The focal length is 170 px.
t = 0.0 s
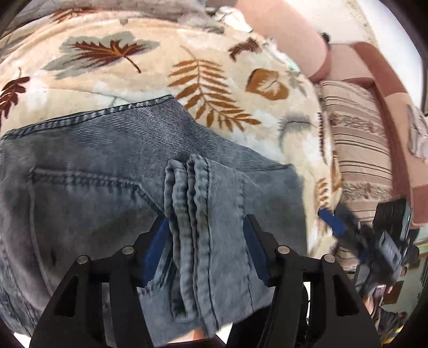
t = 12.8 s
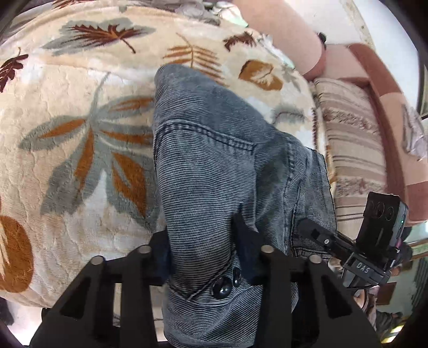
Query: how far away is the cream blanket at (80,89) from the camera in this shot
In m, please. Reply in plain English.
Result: It's about 0.113 m away.
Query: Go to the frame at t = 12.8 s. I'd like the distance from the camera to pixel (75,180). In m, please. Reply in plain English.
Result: Close to 0.103 m.
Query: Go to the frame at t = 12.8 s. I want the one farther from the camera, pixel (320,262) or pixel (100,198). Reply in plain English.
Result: Pixel (100,198) is more distant.
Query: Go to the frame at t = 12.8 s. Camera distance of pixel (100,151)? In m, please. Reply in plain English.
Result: I'd estimate 0.119 m.
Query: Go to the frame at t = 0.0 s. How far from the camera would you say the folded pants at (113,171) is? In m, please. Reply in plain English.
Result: Looks like 0.114 m.
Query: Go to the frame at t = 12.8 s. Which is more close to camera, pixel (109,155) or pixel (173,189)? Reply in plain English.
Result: Pixel (173,189), it seems.
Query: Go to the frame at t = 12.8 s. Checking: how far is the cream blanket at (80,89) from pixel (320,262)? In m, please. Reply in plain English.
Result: Just about 0.235 m.
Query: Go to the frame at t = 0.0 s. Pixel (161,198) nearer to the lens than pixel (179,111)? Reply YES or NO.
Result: YES
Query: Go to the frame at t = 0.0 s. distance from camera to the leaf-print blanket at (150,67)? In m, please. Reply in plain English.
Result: Depth: 0.176 m.
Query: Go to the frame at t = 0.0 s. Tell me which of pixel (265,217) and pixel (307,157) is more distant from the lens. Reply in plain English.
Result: I'd go with pixel (307,157).
